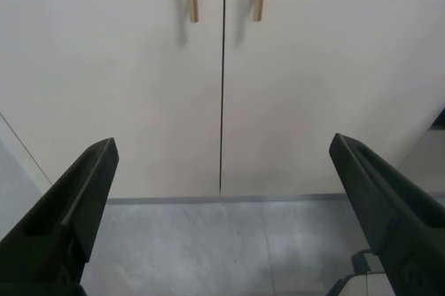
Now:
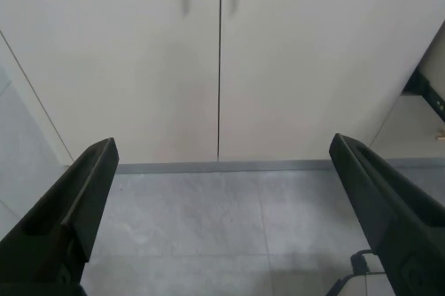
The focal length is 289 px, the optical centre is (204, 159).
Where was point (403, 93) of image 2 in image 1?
[434, 127]
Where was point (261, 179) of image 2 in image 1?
[268, 211]
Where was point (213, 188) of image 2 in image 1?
[214, 221]
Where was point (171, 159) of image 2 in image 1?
[168, 194]
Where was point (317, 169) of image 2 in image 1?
[328, 199]
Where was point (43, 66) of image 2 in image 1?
[18, 102]
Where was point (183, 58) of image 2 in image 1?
[180, 93]
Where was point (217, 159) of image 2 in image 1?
[219, 194]
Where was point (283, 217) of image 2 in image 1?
[292, 257]
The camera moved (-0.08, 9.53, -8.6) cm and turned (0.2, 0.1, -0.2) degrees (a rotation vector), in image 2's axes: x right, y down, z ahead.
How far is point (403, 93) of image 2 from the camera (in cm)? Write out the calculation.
Match in image 1: (434, 127)
Lens distortion: small
Corrected for the turn = (434, 127) rotated by (-0.2, -0.1, 0.2) degrees = (433, 129)
Disparity in y = 129 - 93 = 36 px
Pixels from centre = 129 - 159 = -30 px
Depth = (focal length * move down - pixels from centre * move ahead) / disparity = (289 * 9.53 - (-30) * (-8.6)) / 36 = (2754.17 - 258) / 36 = 2496.17 / 36 = 69.3 cm
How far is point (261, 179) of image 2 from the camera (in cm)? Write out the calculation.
Match in image 1: (268, 211)
Lens distortion: small
Corrected for the turn = (268, 211) rotated by (-0.2, -0.1, 0.2) degrees = (267, 212)
Disparity in y = 212 - 179 = 33 px
Pixels from centre = 212 - 159 = 53 px
Depth = (focal length * move down - pixels from centre * move ahead) / disparity = (289 * 9.53 - 53 * (-8.6)) / 33 = (2754.17 - (-455.8)) / 33 = 3209.97 / 33 = 97.3 cm
